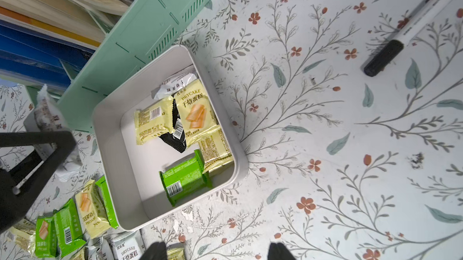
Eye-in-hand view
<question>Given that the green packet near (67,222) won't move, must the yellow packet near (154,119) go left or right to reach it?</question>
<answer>left</answer>
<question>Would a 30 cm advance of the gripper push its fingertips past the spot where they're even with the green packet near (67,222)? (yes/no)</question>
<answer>yes</answer>
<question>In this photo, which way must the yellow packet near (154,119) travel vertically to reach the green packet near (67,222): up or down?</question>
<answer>down</answer>
